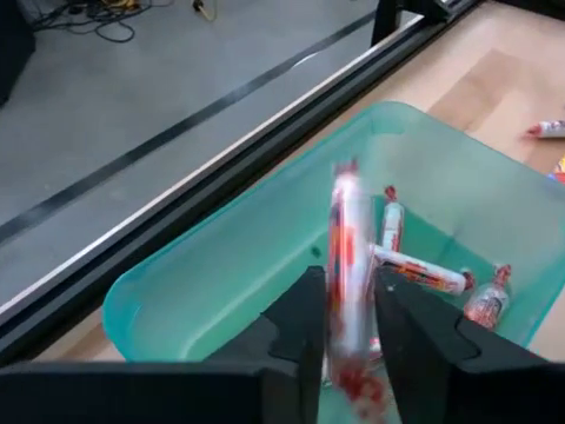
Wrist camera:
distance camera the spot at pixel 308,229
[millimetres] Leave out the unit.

235

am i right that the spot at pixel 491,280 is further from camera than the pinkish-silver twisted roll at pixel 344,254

Yes

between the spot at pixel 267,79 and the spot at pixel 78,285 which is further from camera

spot at pixel 267,79

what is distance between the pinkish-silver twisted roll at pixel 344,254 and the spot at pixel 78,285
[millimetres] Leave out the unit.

164

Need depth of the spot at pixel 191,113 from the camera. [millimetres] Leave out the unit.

1794

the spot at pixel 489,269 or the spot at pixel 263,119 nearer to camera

spot at pixel 489,269

